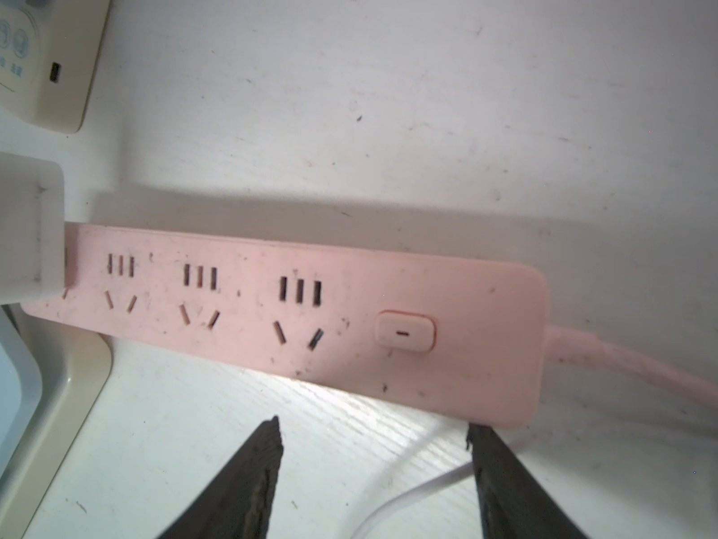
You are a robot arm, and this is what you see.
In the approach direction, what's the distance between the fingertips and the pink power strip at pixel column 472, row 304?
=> 1.0 cm.
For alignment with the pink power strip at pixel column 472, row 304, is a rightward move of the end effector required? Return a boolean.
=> True
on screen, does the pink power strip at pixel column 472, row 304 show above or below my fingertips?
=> Above.
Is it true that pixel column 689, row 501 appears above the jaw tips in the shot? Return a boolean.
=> False.
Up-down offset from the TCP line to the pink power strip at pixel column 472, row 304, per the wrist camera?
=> Up: 4.1 cm.
